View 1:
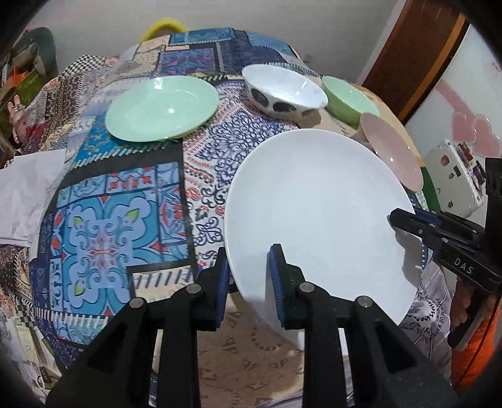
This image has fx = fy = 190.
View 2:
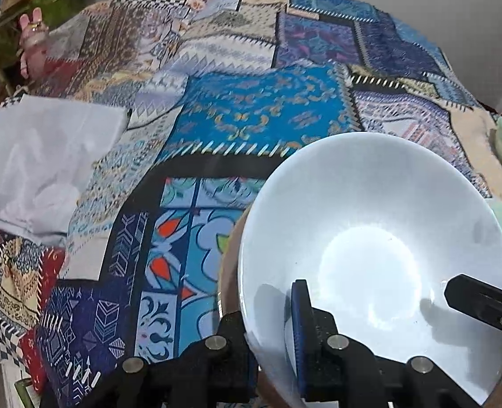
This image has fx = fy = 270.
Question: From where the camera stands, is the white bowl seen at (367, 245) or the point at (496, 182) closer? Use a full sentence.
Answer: Of the white bowl seen at (367, 245) and the point at (496, 182), the shallower in depth is the white bowl seen at (367, 245).

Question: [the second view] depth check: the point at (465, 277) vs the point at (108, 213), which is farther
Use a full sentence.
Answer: Comparing the point at (108, 213) and the point at (465, 277), the more distant object is the point at (108, 213).

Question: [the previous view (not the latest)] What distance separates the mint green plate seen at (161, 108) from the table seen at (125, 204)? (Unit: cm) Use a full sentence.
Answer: The real-world distance between the mint green plate seen at (161, 108) and the table seen at (125, 204) is approximately 17.2 cm.

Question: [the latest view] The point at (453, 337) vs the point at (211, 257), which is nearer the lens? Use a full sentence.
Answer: Of the point at (453, 337) and the point at (211, 257), the one in front from the camera's view is the point at (453, 337).

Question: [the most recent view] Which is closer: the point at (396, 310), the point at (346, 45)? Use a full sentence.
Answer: Of the point at (396, 310) and the point at (346, 45), nearest the camera position is the point at (396, 310).

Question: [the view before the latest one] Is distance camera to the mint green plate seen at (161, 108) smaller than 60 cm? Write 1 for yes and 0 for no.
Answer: 1

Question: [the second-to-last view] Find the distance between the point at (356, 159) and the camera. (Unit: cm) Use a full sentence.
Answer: From where the picture was taken, the point at (356, 159) is about 17.3 cm away.

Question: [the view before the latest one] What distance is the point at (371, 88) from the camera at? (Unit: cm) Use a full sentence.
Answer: The point at (371, 88) sits 161.5 cm from the camera.

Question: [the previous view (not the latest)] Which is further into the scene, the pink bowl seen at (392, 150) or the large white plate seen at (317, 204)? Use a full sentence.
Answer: For the pink bowl seen at (392, 150) versus the large white plate seen at (317, 204), the deeper object is the pink bowl.

